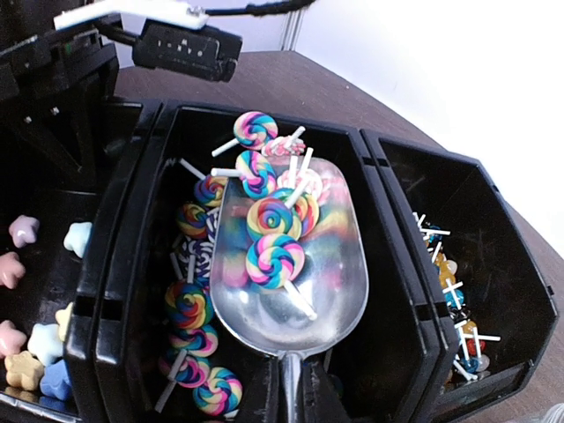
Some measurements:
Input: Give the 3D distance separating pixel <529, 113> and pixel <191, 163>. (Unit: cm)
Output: It comes to 50.4 centimeters.
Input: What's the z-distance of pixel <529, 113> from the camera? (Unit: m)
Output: It's about 0.357 meters away.
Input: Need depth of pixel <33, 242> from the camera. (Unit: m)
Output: It's 0.149 meters away.
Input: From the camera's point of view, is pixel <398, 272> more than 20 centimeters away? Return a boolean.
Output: false
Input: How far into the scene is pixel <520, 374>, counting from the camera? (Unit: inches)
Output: It's 5.2 inches away.
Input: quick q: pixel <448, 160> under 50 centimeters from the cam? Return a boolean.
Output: true
